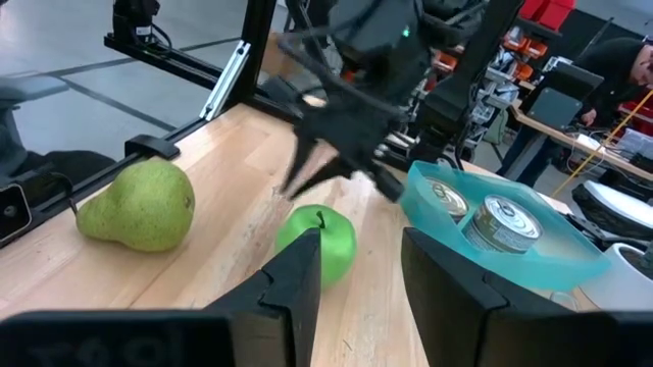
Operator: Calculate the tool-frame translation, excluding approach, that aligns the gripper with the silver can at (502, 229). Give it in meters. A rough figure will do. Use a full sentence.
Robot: Move the gripper 0.22 m to the right and 0.15 m down.
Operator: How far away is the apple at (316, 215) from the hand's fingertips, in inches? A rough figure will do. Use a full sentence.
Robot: The gap between the jaw tips and the apple at (316, 215) is about 8 in.
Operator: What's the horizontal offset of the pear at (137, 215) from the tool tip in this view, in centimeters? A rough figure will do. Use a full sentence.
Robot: Lining my fingers up with the pear at (137, 215) takes a sideways move of 16 cm to the left.
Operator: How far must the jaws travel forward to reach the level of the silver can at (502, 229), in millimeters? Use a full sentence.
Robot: The forward distance from the fingertips along the gripper's pointing direction to the silver can at (502, 229) is 287 mm.
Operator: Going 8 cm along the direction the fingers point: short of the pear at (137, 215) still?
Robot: yes
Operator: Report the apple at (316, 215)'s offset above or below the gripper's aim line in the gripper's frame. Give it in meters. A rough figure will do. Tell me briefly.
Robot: You'd move 0.08 m down.
